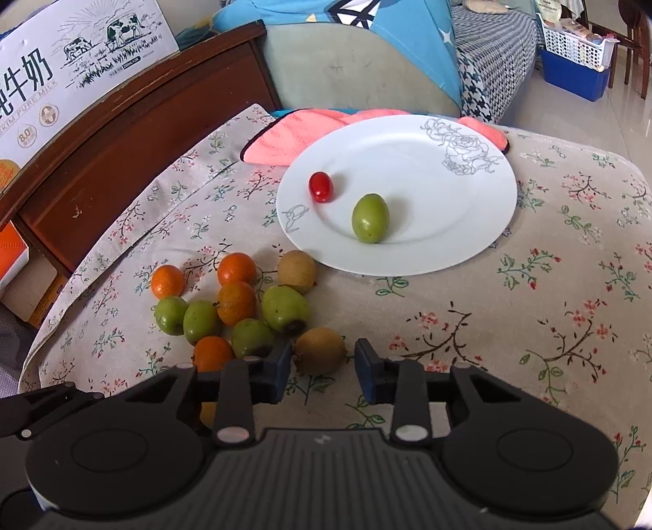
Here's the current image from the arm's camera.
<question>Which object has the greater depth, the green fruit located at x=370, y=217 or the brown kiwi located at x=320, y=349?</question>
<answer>The green fruit.</answer>
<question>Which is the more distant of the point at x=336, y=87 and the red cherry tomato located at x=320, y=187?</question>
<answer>The point at x=336, y=87.</answer>
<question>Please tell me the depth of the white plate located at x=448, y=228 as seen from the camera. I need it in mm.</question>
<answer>About 202 mm.</answer>
